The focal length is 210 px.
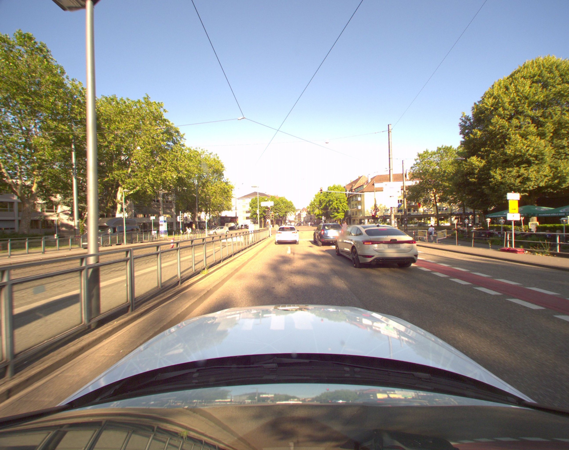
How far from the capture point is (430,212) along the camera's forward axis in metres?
62.5

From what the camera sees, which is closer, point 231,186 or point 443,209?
point 231,186

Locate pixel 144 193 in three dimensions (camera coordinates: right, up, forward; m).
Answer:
(-25.34, 5.27, 37.60)

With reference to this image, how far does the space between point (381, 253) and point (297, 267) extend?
2769mm

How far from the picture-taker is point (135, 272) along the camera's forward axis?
3431mm

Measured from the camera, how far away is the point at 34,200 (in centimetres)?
2356

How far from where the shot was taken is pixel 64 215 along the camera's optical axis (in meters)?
43.1

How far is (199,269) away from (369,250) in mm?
5040

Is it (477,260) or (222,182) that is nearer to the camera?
(477,260)

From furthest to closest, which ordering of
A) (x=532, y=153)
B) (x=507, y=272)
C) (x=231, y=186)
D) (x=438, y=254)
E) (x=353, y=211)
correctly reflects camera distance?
(x=353, y=211) > (x=231, y=186) > (x=532, y=153) > (x=438, y=254) > (x=507, y=272)

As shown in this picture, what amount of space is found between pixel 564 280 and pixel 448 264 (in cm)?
263

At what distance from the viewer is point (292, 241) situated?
53.6ft

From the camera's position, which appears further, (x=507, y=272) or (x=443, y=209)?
(x=443, y=209)

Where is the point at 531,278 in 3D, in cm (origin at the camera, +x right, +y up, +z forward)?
(663, -147, 580)

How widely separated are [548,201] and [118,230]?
1886 inches

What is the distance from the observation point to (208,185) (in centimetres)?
5083

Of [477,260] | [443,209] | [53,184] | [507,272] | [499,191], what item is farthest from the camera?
[443,209]

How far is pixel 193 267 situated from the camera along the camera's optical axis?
5.48 m

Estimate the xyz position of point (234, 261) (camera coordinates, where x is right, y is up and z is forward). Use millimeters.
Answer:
(-2119, -1448, 8385)

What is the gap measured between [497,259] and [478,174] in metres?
20.5

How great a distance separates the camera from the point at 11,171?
2246 cm

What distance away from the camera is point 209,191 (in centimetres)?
5137

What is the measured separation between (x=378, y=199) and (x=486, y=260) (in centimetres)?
6143
